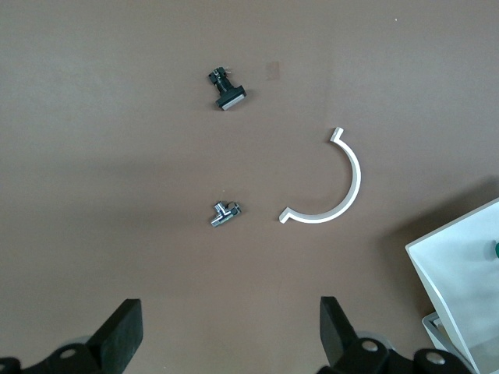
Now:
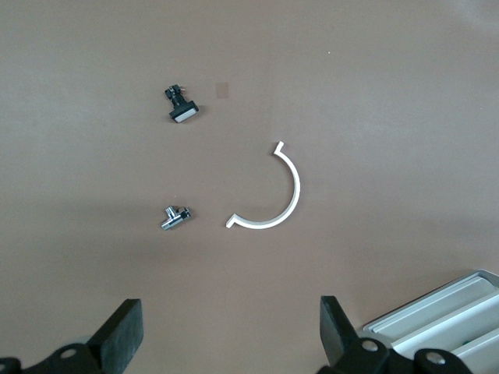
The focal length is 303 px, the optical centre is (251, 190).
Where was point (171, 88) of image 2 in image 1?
[215, 71]
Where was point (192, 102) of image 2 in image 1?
[240, 87]
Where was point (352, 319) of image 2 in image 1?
[412, 312]
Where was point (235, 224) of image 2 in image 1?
[289, 219]
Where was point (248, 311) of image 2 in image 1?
[302, 306]
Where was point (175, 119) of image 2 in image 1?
[222, 107]
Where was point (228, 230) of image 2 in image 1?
[281, 225]
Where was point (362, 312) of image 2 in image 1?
[421, 305]
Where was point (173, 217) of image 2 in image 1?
[223, 214]
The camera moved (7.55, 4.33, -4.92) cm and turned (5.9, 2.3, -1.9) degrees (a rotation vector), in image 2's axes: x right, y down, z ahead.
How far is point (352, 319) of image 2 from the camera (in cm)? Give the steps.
In image 1: (412, 312)
Lens distortion: small
Corrected for the turn = (412, 312) rotated by (-5.9, -2.3, 1.9) degrees = (399, 352)
Disparity in x = 399 - 352 = 47 px
Pixels from centre = 399 - 251 = 148 px
Depth = (focal length * move right - pixels from centre * move ahead) / disparity = (303 * 7.55 - 148 * (-4.92)) / 47 = (2287.65 - (-728.16)) / 47 = 3015.81 / 47 = 64.2 cm
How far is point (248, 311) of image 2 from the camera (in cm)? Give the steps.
In image 1: (302, 306)
Lens distortion: small
Corrected for the turn = (302, 306) rotated by (-5.9, -2.3, 1.9) degrees = (287, 344)
Disparity in x = 287 - 248 = 39 px
Pixels from centre = 287 - 251 = 36 px
Depth = (focal length * move right - pixels from centre * move ahead) / disparity = (303 * 7.55 - 36 * (-4.92)) / 39 = (2287.65 - (-177.12)) / 39 = 2464.77 / 39 = 63.2 cm
